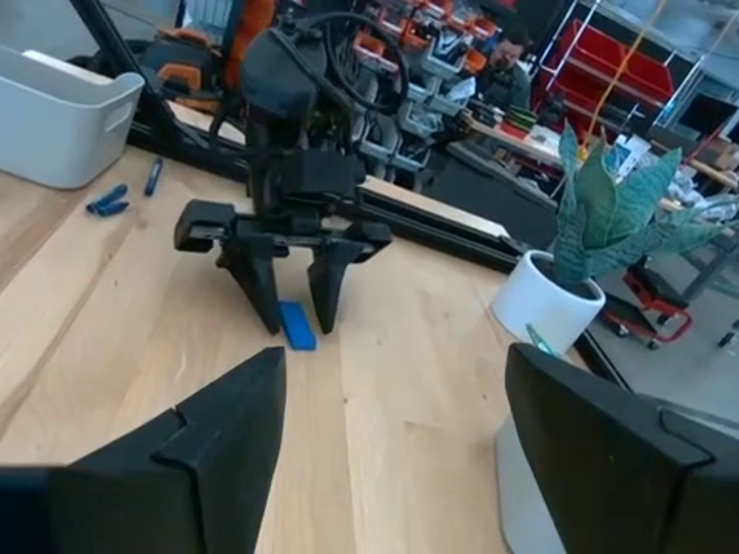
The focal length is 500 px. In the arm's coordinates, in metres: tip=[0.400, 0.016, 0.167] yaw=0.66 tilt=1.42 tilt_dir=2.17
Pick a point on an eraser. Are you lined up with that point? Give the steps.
Eraser: at (296, 323)
Going straight down, the gripper lands: below the image
Offset right in the image ~ 0.010 m
Offset up in the image ~ 0.244 m
Image right, in the arm's axes = (cos(yaw), sin(yaw)) = (cos(0.66), sin(0.66)) = (0.790, 0.613)
Image up, in the arm's axes = (-sin(yaw), cos(yaw)) = (-0.613, 0.790)
Move = offset right * image right + offset up * image up = 0.010 * (0.790, 0.613) + 0.244 * (-0.613, 0.790) = (-0.142, 0.199) m
Goal = tip + move = (0.400, 0.016) + (-0.142, 0.199) = (0.258, 0.215) m
Distance to move = sqrt((-0.142)**2 + 0.199**2) = 0.244 m
Lined up (within 0.02 m)? 0.244 >= 0.02, so no
